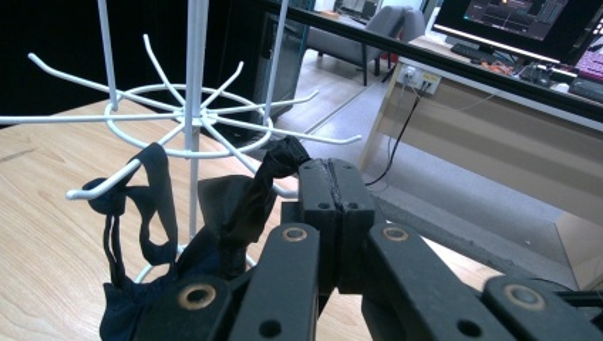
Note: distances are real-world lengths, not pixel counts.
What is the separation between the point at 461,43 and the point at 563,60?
17.36 inches

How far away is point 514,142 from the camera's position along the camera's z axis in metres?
1.271

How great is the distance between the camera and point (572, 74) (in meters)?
1.421

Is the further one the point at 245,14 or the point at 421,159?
the point at 421,159

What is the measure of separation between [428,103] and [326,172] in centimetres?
138.9

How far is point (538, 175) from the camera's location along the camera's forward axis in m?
1.288

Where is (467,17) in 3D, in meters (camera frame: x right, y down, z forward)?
(0.803, -0.737, 1.481)

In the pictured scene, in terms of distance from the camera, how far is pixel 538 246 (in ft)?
5.233

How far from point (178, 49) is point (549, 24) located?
164.9 cm

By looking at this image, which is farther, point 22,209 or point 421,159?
point 421,159

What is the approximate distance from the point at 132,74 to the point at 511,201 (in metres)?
2.198

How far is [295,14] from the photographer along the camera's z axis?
1.063m

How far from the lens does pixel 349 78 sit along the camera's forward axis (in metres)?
3.202

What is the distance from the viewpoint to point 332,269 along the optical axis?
84mm

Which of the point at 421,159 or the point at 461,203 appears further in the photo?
the point at 421,159

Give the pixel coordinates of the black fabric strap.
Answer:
(245, 206)

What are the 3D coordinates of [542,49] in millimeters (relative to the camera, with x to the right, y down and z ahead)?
(1110, -557, 1408)

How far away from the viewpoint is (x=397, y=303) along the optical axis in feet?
0.190
